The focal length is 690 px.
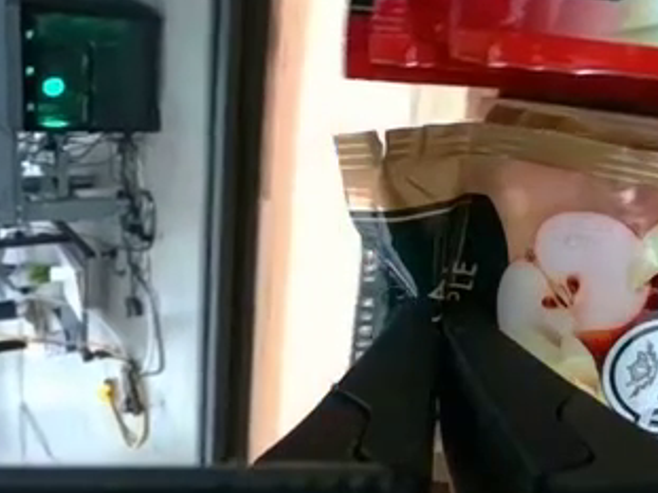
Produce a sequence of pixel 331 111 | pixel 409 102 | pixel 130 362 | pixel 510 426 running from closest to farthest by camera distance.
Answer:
pixel 510 426
pixel 409 102
pixel 331 111
pixel 130 362

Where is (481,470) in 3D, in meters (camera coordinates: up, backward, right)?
(-0.025, -0.077, 0.017)

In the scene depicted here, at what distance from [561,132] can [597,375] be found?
0.038 metres

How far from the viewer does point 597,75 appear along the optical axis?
3.85 inches

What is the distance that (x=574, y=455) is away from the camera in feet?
0.197

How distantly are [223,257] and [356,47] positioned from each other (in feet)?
0.642

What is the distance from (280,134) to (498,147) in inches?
7.37

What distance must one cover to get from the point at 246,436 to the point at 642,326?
258 millimetres

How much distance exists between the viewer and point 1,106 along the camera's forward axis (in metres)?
2.071

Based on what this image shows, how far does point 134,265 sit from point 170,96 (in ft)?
1.937

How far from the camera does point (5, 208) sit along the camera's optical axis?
7.570ft

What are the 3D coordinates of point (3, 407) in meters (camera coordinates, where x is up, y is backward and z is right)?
(-0.834, -3.718, -1.691)

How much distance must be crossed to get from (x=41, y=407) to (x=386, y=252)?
3513 mm

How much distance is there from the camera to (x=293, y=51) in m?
0.269

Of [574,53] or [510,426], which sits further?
[574,53]

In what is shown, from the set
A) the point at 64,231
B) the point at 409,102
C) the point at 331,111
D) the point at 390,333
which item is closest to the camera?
the point at 390,333

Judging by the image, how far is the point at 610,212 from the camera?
0.095 meters

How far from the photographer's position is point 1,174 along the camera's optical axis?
7.338ft

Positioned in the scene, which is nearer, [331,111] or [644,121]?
[644,121]

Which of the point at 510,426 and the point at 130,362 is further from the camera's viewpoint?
the point at 130,362

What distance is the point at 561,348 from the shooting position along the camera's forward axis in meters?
0.101

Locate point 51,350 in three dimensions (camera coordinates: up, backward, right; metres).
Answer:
(-0.442, -3.050, -1.186)

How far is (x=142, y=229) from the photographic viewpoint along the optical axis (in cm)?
227.5
